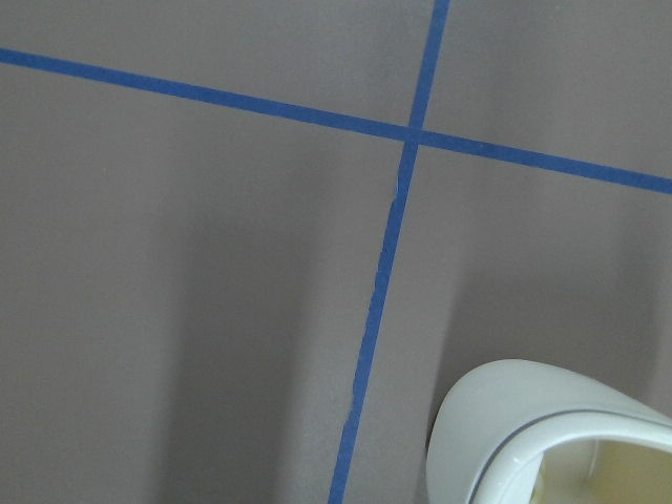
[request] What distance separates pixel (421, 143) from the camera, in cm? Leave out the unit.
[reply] 33.6
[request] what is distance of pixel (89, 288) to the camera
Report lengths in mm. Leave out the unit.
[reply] 349
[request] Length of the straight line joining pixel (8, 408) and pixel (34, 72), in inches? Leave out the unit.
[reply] 9.6
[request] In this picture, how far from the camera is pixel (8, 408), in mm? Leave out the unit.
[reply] 353
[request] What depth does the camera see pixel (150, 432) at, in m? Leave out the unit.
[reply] 0.349
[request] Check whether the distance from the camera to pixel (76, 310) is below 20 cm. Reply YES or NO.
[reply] NO
